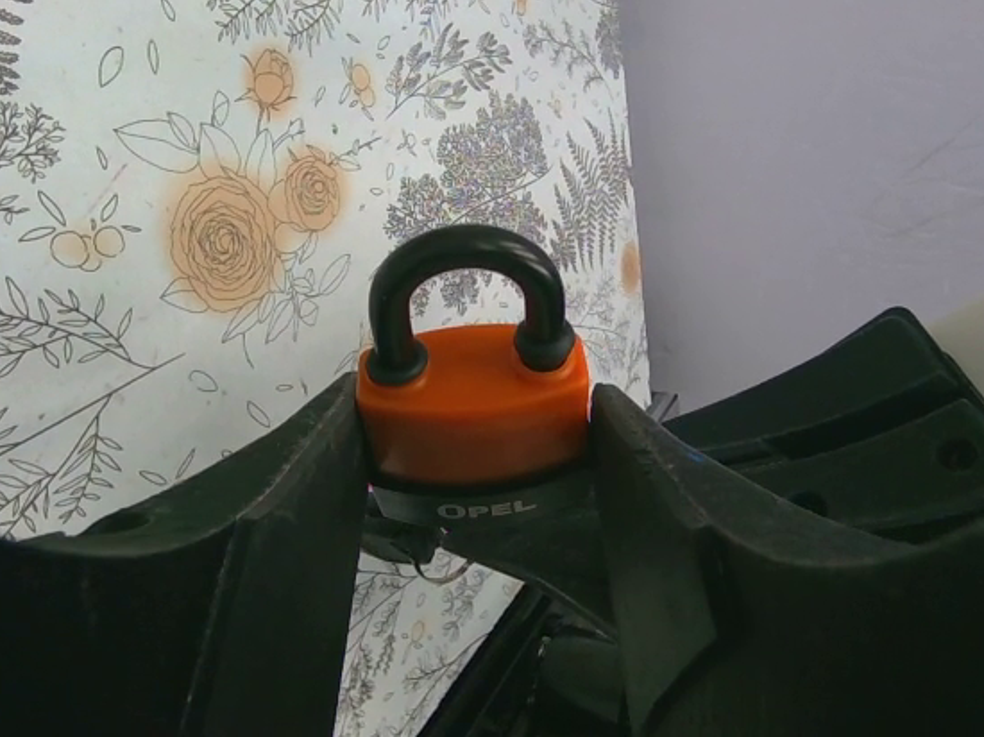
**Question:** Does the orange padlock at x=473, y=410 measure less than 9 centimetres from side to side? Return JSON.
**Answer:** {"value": true}

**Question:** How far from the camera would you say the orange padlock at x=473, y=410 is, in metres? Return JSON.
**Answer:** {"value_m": 0.121}

